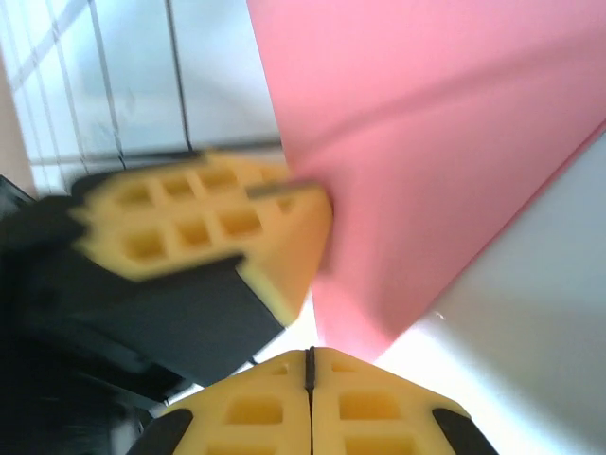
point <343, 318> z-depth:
12.7 centimetres
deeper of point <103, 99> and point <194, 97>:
point <103, 99>
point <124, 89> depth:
22.2 centimetres
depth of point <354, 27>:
9.9 centimetres
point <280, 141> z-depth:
13.0 centimetres
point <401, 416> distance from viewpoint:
6.2 centimetres
